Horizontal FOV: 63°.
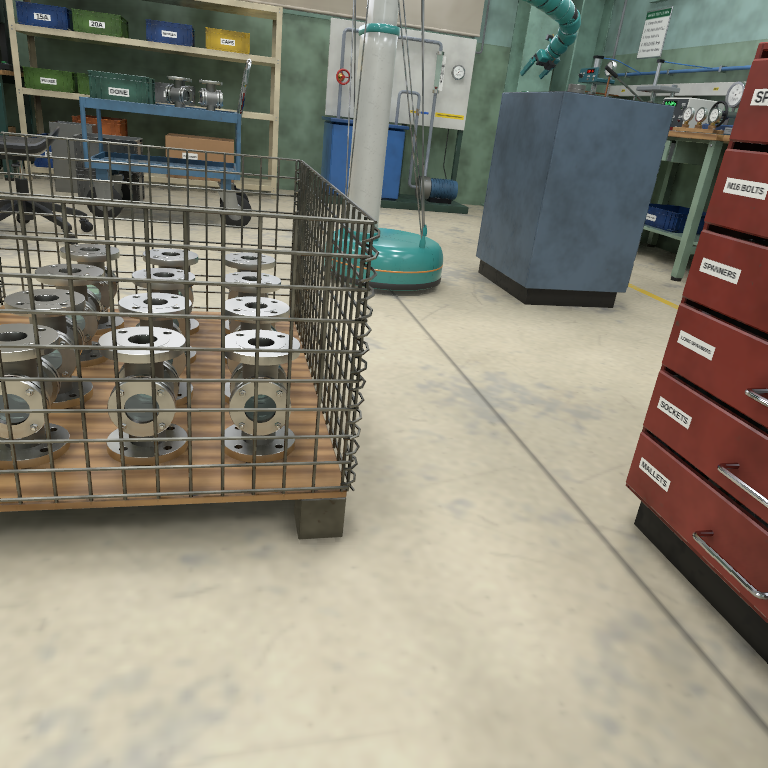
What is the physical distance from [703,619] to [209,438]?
85.6 cm

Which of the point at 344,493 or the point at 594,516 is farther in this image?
the point at 594,516

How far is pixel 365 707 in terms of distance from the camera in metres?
0.807

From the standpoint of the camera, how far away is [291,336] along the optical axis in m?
0.943

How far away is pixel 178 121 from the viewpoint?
521.6 cm

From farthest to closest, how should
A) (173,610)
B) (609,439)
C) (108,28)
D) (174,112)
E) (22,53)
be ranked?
1. (22,53)
2. (108,28)
3. (174,112)
4. (609,439)
5. (173,610)

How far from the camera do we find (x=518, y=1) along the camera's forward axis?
541.9 centimetres

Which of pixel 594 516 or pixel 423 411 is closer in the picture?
pixel 594 516

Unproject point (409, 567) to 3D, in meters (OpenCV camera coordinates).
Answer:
(0.044, 0.314, 1.068)

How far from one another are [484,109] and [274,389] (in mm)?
5405

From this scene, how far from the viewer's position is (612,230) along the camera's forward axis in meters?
2.700

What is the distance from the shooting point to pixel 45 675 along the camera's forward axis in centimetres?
80.1

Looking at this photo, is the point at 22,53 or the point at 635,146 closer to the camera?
the point at 635,146

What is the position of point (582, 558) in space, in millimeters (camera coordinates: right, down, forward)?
(363, 319, 1141)

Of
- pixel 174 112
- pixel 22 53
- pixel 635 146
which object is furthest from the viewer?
pixel 22 53

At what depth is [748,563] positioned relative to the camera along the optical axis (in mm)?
927

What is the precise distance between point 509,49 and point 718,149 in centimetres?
289.8

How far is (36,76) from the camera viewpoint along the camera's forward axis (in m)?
4.314

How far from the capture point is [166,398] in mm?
1061

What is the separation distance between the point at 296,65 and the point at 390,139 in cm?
107.9

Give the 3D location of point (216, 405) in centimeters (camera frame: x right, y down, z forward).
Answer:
(-35.8, 4.6, 133.1)

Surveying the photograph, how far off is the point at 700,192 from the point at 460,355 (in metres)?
2.232

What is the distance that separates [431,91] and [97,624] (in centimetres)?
523.9
